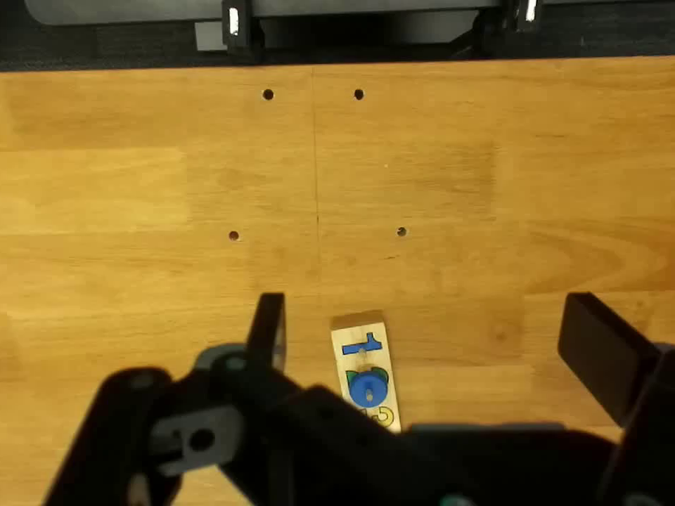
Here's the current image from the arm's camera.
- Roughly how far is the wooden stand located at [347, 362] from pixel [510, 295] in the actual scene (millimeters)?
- 175 mm.
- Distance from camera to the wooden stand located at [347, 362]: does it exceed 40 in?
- Nope.
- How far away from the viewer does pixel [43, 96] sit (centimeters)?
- 46.0 cm.
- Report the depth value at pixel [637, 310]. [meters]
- 0.514 m.
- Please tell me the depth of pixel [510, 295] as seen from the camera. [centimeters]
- 50.9 cm.
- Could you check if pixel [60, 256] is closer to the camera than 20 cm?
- Nope.
